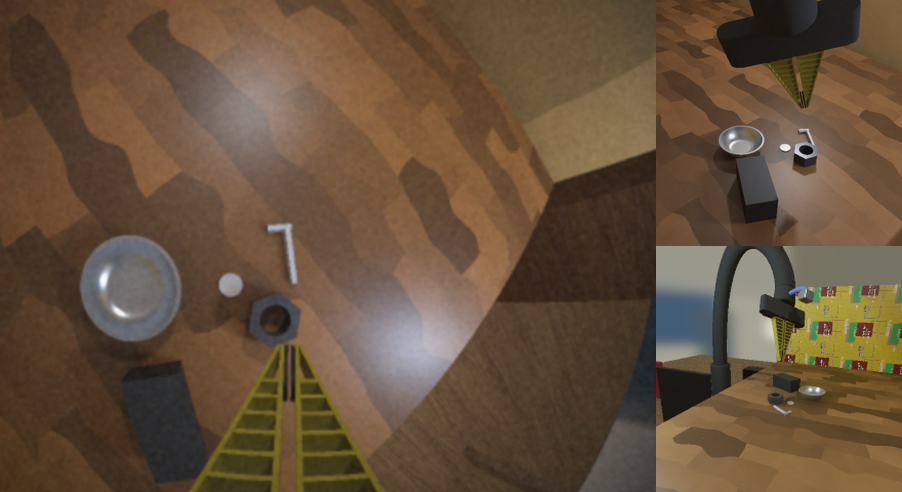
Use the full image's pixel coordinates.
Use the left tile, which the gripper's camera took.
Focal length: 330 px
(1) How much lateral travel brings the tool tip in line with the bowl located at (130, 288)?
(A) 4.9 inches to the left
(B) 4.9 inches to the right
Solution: A
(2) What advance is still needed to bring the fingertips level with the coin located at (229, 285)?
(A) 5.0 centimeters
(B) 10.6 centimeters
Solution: B
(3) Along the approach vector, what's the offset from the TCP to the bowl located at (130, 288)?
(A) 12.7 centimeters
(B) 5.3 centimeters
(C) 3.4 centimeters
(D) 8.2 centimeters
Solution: D
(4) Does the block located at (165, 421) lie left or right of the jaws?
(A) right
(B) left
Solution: B
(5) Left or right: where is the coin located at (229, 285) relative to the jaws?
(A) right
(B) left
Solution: B
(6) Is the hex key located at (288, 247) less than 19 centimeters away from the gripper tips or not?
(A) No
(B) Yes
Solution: B
